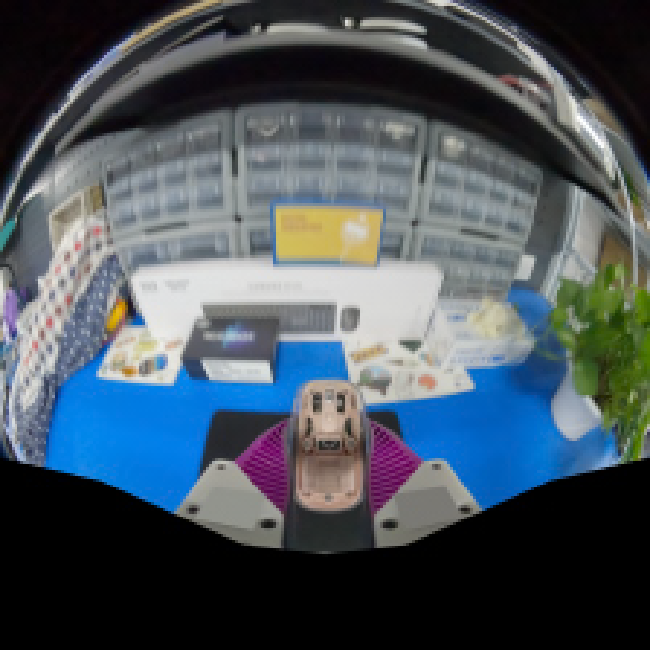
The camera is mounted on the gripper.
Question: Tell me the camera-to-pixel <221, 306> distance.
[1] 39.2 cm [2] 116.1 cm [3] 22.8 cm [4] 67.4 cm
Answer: 1

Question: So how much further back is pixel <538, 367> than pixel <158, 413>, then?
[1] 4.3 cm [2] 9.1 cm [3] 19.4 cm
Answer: 2

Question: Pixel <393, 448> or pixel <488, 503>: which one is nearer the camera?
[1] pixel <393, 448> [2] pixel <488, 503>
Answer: 1

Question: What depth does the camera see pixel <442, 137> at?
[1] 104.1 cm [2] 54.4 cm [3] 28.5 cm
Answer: 3

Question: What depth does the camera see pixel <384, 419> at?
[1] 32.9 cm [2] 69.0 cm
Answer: 1

